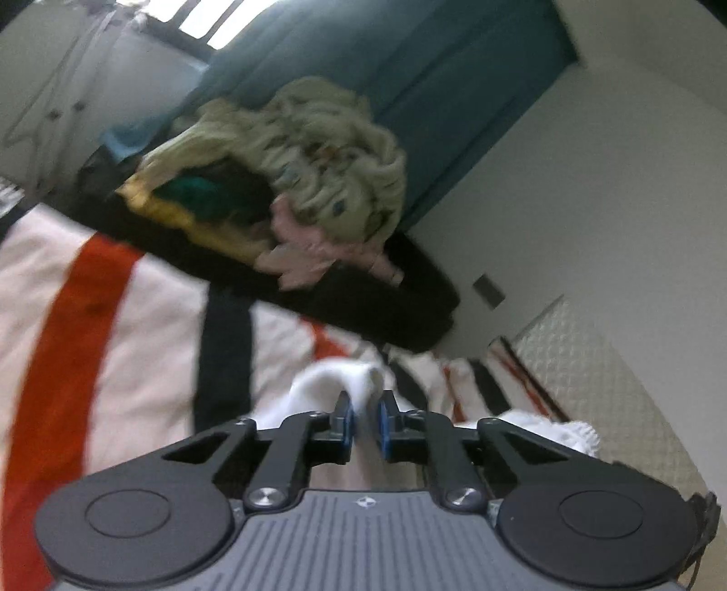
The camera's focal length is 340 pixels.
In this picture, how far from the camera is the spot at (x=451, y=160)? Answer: 1.757 m.
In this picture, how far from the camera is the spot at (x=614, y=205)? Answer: 1.126 m.
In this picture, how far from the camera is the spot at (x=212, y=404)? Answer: 0.390 m.
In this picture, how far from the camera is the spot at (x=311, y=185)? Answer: 1.124 m.
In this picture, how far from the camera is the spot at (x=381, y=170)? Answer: 1.126 m.
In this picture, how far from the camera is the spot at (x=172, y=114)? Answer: 0.977 m.
